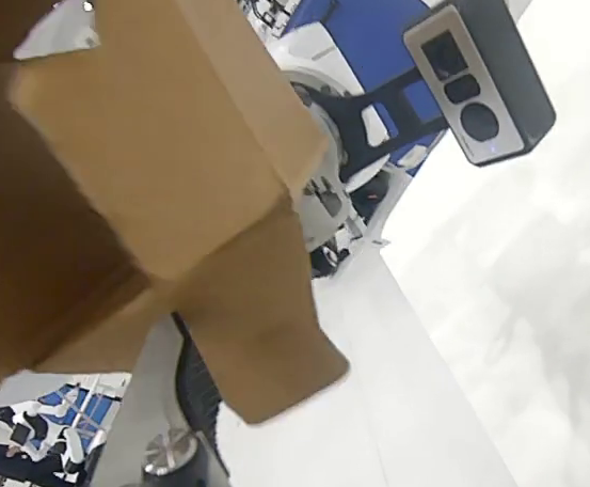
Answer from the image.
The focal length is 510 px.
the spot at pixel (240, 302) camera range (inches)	4.7
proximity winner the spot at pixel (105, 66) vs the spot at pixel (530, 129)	spot at pixel (105, 66)
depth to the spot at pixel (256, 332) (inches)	4.9
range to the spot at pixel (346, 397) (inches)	74.1
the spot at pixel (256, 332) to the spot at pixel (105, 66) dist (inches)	2.5
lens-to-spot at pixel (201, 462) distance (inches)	3.3
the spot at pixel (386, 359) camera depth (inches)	68.5
